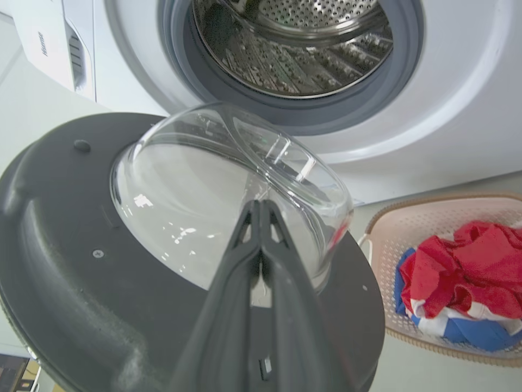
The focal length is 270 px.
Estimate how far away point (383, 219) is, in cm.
55.9
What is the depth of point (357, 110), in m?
0.422
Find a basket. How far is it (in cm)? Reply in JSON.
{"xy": [414, 219], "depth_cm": 53.6}
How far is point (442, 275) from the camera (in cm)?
45.5
